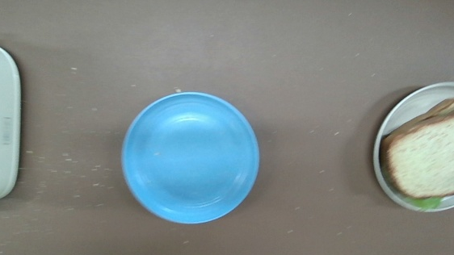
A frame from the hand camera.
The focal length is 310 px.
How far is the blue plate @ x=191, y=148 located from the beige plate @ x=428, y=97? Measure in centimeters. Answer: 36.4 centimeters.
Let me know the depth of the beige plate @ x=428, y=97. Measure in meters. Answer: 0.467 meters.
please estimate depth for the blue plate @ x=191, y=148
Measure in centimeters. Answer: 47.3 centimeters.
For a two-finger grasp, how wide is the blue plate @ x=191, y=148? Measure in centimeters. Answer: 19.9 centimeters.
